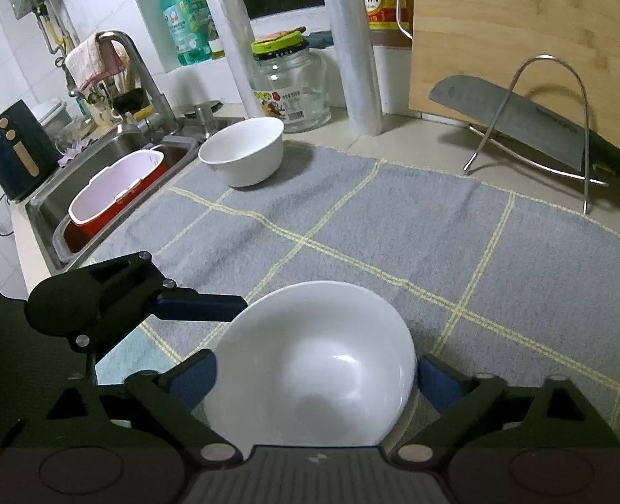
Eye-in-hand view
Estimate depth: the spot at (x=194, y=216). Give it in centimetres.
39 cm
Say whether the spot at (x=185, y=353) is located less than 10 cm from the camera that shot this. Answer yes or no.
no
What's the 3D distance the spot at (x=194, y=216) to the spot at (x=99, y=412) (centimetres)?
35 cm
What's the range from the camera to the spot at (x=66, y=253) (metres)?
0.46 m
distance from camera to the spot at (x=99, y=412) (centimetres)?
6 cm
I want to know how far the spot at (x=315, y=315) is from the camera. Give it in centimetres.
17 cm
